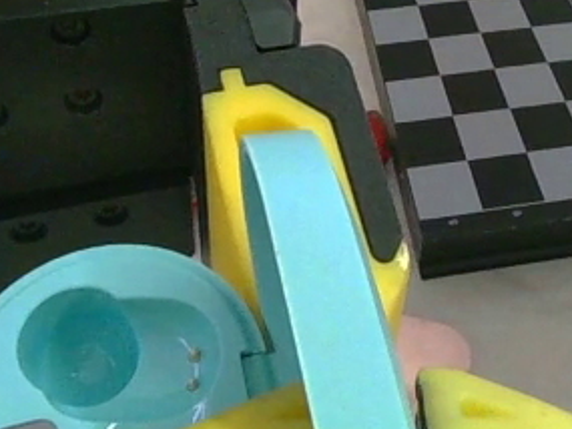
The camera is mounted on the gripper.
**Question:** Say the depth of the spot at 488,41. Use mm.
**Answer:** 562 mm

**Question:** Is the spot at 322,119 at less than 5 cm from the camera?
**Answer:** No

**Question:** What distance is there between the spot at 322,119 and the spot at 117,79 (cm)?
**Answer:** 4.2 cm

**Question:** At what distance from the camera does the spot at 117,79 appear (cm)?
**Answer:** 14.6 cm

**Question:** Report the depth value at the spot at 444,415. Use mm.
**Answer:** 80 mm

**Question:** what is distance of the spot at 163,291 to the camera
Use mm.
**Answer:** 111 mm

